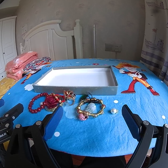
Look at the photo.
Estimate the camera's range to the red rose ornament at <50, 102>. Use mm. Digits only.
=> 199
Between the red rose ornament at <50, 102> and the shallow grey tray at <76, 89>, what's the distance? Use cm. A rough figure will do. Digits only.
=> 8
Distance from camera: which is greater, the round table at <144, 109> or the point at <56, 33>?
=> point at <56, 33>
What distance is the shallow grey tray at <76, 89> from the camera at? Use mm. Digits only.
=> 233
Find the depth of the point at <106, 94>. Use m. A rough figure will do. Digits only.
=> 0.23
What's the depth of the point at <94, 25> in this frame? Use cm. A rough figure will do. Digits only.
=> 66
